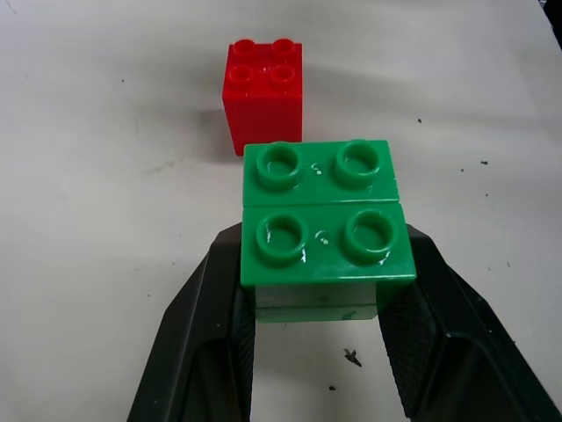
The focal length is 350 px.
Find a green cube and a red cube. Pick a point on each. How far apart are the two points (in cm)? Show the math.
Green cube: at (327, 251), depth ≈ 6.9 cm
Red cube: at (262, 90), depth ≈ 13.0 cm
Offset in the image plane ≈ 5.6 cm
Depth offset = 13.0 - 6.9 = 6.1 cm
Distance = √(offset in the image plane² + depth offset²) = √(5.6² + 6.1²) = 8.3 cm
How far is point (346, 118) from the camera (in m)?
0.164
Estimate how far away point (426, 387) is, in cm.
6.5
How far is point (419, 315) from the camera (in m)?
0.064
